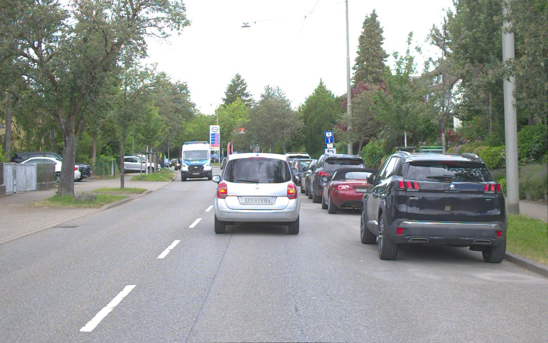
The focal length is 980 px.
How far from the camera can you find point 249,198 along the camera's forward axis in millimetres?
18038

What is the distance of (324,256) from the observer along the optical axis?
1512cm

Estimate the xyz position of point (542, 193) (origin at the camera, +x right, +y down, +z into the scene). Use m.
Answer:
(7.94, 0.73, 28.73)

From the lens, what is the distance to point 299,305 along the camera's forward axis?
1007cm

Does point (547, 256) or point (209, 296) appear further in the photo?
point (547, 256)

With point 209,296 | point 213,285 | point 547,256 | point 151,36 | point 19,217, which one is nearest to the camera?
point 209,296

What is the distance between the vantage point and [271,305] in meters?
10.1

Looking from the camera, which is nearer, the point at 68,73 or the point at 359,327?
the point at 359,327

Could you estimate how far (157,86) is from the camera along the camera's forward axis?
1682 inches

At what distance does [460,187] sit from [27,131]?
60352mm

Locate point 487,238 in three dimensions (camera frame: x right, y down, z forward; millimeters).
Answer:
(3047, 990, 13820)

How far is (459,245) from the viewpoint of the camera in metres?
13.8

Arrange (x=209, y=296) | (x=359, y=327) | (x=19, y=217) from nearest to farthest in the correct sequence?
(x=359, y=327) < (x=209, y=296) < (x=19, y=217)

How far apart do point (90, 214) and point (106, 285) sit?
15.1m

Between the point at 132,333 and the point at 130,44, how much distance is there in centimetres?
2233

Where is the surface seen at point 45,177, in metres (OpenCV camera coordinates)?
(-9.60, 0.40, 41.44)

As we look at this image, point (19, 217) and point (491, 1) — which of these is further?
point (491, 1)

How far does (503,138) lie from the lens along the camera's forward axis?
35.7 meters

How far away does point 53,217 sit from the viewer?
83.1 feet

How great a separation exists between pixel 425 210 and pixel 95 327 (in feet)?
21.0

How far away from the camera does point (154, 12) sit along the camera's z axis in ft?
114

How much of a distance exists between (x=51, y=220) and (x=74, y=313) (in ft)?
48.8

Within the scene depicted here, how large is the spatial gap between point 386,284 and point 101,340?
15.2 ft
